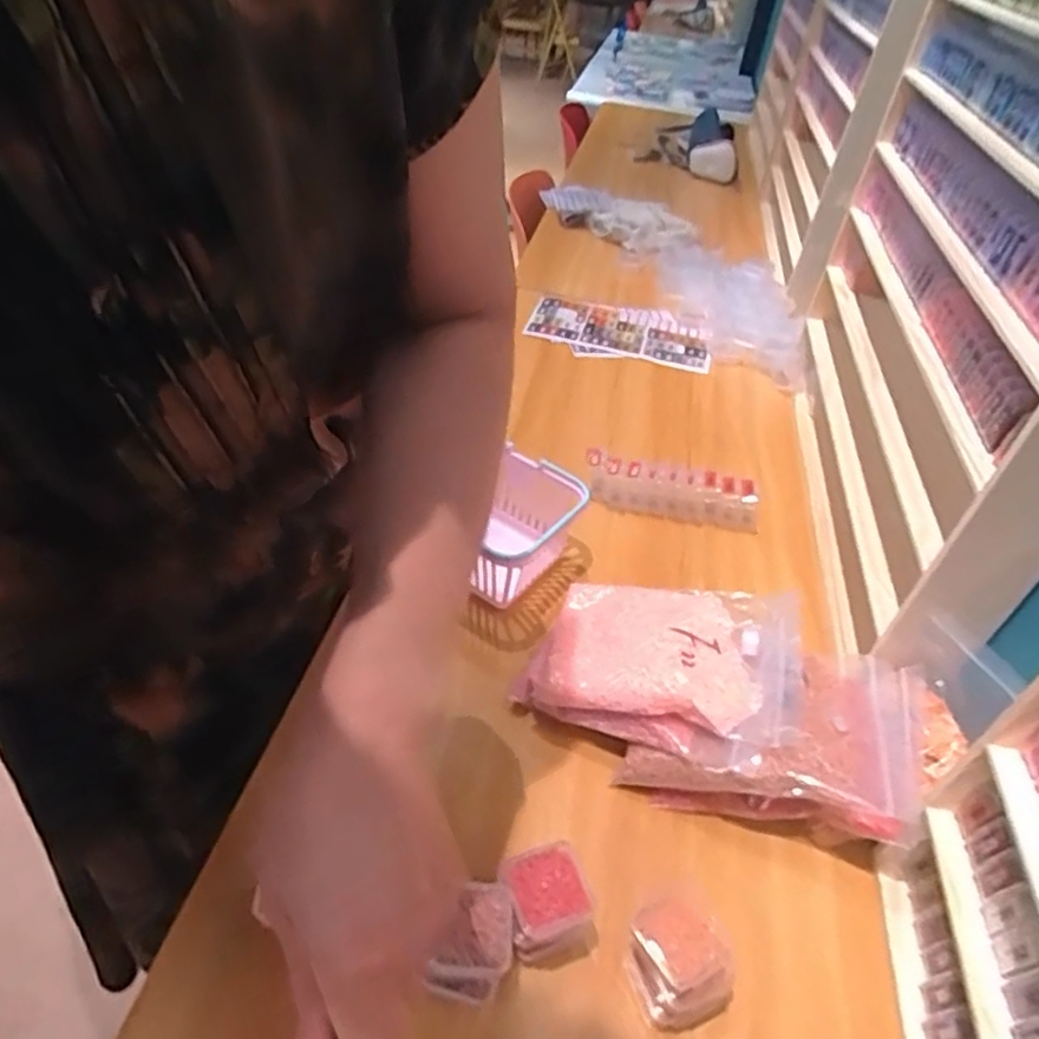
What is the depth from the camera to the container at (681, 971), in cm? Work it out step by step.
Edge pixels: (675, 895), (675, 1030)
Actual size parallel to the image plane ≈ 7.8 cm
Size in pixels = 1030 − 895 = 135 px
Focal length ≈ 720 px
Depth = focal length × actual size ÷ size in pixels = 720 × 7.8 ÷ 135 = 41.6 cm
